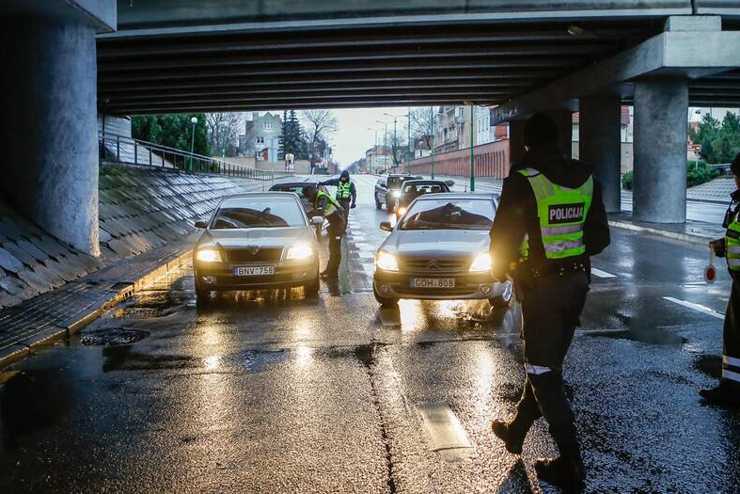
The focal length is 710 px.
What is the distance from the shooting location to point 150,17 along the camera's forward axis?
64.7 feet

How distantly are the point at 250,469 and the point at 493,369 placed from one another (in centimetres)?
266

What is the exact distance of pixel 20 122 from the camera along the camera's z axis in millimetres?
12691

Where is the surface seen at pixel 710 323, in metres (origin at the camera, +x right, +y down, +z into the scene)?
(3.92, 0.88, 8.05)

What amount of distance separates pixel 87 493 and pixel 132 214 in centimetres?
1593

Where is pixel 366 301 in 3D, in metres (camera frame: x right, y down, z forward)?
(-0.05, 0.76, 10.04)

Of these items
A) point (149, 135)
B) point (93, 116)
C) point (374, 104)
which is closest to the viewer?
point (93, 116)

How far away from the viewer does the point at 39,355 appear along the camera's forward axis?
730 cm

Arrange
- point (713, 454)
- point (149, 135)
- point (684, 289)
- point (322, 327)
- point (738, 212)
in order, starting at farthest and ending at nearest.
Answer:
point (149, 135) > point (684, 289) > point (322, 327) > point (738, 212) > point (713, 454)

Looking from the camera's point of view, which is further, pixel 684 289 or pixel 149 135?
pixel 149 135

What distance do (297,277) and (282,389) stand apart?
4.53m

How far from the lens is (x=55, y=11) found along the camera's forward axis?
12311mm

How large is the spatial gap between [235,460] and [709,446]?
9.29 ft

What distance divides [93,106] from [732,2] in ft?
57.0

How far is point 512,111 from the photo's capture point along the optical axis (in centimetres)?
3641

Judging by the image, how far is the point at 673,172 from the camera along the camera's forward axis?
76.8 feet

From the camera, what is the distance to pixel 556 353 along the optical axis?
3.81 metres

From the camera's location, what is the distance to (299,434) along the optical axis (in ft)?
15.4

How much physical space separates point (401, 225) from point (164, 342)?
3.76 metres

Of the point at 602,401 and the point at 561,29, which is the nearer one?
the point at 602,401

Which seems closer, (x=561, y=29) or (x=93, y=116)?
(x=93, y=116)

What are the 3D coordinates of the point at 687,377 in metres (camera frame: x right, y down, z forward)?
(2.61, 1.07, 5.77)

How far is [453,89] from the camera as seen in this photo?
109 ft
